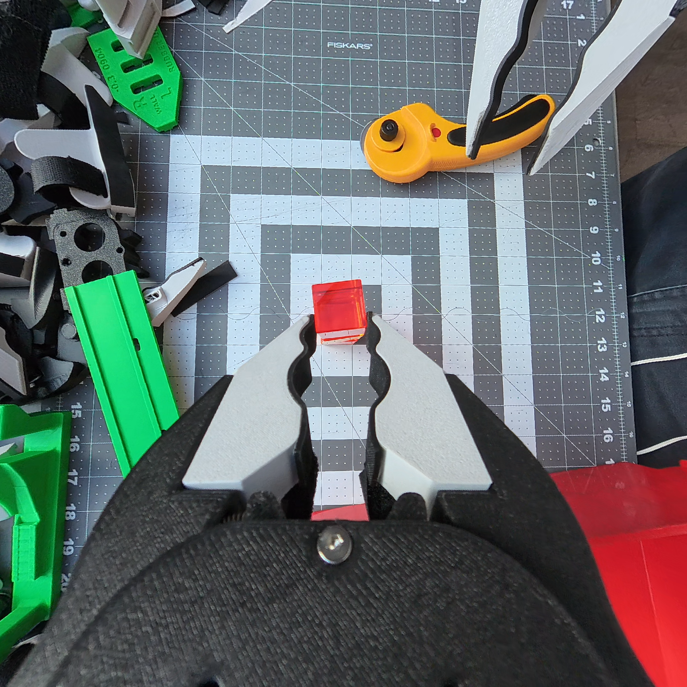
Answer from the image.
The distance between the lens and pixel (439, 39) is 0.262 meters.
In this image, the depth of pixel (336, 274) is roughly 0.244 meters.
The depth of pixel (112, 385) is 0.210 meters.
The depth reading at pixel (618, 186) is 0.261 meters.
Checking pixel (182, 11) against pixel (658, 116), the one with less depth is pixel (182, 11).
